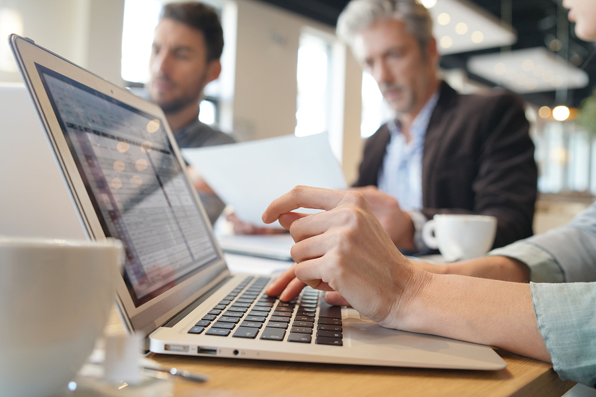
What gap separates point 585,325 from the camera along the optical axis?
0.37 m

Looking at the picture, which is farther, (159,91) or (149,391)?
(159,91)

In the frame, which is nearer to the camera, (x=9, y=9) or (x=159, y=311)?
(x=159, y=311)

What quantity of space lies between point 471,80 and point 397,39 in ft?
20.4

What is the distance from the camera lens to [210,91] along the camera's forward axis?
3.72 metres

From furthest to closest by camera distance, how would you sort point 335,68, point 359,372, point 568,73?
point 568,73
point 335,68
point 359,372

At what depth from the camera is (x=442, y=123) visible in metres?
1.42

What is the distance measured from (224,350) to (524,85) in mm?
8890

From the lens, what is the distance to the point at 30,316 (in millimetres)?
213

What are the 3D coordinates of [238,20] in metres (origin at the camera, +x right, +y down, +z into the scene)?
(-0.54, -1.61, 3.71)

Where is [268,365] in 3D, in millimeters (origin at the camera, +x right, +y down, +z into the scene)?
(-23, 128, 313)

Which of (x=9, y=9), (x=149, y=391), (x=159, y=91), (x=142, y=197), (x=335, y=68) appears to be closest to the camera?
(x=149, y=391)

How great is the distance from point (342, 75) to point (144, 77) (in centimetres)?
368

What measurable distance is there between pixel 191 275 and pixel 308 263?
0.53ft

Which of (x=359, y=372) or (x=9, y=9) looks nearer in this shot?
(x=359, y=372)

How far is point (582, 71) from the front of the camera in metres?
6.91

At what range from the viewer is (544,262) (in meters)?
0.61

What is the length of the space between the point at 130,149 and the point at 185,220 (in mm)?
130

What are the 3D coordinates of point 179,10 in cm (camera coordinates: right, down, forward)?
(-38, -60, 130)

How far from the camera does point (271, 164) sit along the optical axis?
827 millimetres

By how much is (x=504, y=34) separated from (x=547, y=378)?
5.41 meters

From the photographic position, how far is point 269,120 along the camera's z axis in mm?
4023

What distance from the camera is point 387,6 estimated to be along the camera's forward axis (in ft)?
4.63
